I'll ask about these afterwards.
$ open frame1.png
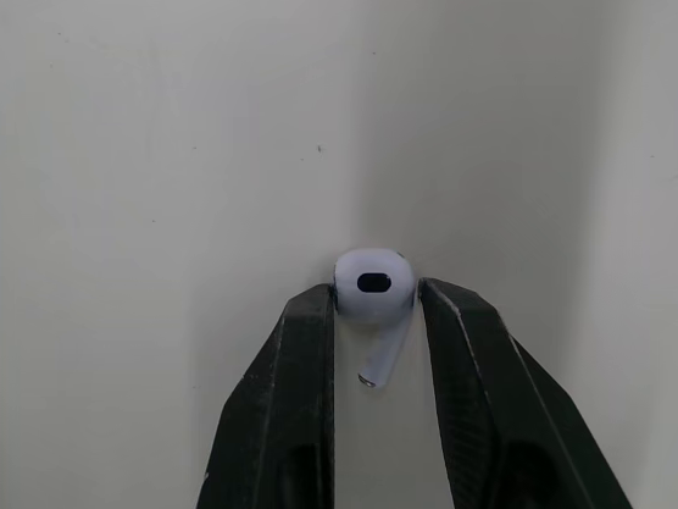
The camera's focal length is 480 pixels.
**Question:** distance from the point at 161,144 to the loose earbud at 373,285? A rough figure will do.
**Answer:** Around 51 mm.

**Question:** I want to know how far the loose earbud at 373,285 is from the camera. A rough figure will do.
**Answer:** Around 95 mm.

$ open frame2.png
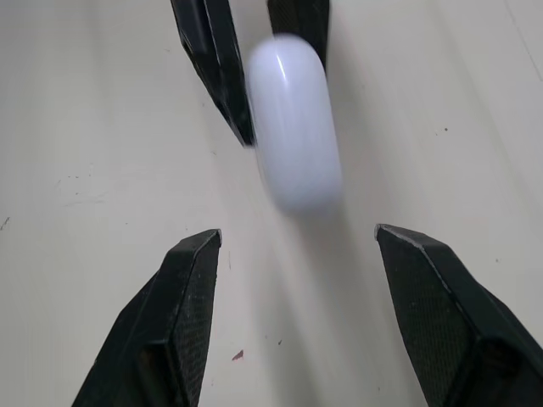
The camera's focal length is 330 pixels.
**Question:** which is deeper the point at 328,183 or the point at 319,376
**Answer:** The point at 319,376.

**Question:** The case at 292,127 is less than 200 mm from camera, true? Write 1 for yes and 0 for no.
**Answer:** 1

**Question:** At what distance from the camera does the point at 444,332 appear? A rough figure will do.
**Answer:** Around 65 mm.

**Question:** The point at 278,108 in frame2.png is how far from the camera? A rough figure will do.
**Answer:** Around 89 mm.

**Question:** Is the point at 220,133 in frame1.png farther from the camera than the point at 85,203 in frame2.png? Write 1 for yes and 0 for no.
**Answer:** 0

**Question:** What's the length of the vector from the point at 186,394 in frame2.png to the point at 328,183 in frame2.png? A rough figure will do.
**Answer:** Around 59 mm.

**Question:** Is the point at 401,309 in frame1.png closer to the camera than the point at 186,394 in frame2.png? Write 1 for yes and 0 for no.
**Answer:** 0

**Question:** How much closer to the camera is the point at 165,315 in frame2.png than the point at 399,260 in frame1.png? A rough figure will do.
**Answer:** 35 mm.

